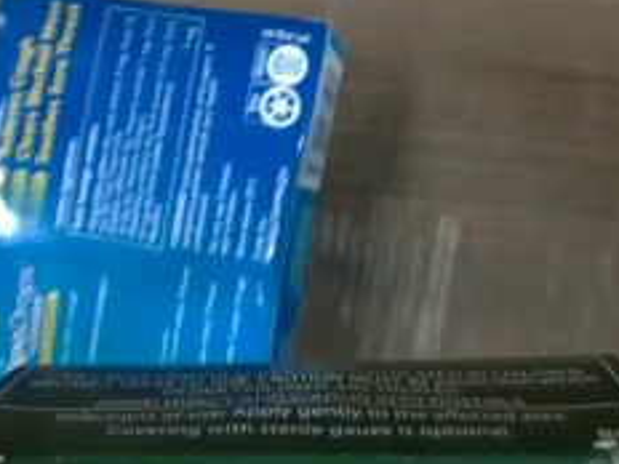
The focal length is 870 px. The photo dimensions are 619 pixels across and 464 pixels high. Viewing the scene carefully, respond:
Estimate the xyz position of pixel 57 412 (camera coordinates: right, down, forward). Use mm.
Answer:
(-23, 17, 80)

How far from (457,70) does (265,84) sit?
0.053 m

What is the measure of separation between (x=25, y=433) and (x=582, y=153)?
0.167 m

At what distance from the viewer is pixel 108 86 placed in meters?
0.202

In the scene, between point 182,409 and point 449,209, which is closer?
point 182,409

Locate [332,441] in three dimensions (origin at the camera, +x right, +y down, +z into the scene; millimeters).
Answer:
(2, 17, 72)

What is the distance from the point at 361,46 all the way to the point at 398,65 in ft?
0.036

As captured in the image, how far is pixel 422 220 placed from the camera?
0.218 metres

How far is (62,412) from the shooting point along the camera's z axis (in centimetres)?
8.0

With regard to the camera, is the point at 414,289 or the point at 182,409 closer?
the point at 182,409

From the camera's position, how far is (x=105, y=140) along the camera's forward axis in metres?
0.201

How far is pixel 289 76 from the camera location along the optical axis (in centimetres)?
19.4

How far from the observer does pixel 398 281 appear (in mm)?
219

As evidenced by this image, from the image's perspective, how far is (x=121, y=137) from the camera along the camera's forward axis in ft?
0.659

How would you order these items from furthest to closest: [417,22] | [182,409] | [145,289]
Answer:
[417,22], [145,289], [182,409]

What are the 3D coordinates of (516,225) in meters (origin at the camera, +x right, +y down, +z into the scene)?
(0.052, -0.002, 0.213)

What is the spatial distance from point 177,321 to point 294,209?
37 mm

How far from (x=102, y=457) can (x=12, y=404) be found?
0.054ft

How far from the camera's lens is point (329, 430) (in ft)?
0.241

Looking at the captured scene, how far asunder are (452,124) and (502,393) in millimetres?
145

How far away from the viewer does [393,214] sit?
8.67 inches

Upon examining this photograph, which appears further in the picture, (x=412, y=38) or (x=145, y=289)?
(x=412, y=38)

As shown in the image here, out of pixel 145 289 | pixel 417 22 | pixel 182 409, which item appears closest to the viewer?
pixel 182 409
